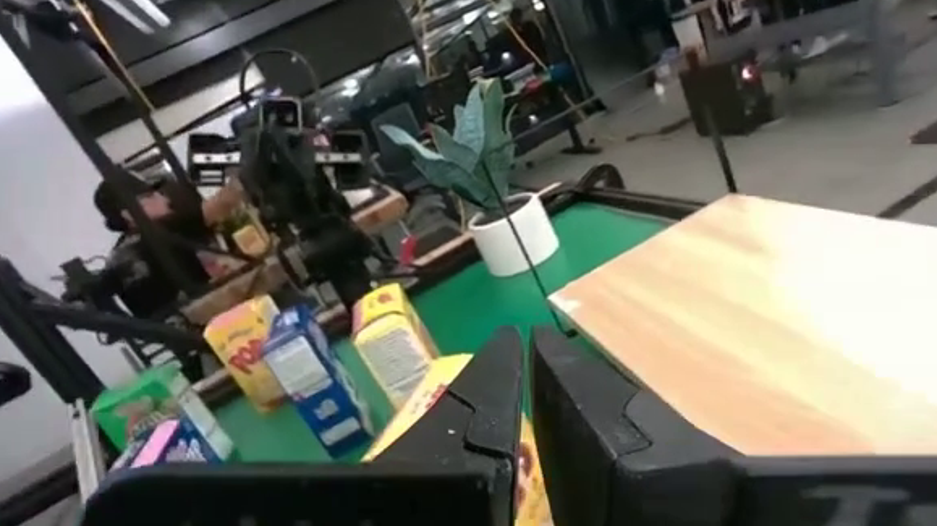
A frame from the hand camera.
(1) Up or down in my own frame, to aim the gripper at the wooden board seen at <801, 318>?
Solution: down
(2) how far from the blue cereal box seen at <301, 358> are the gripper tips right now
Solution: 37.0cm
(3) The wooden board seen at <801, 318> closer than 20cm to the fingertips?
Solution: no
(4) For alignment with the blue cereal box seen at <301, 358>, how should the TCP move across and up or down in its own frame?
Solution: 16.1cm left, 17.0cm down
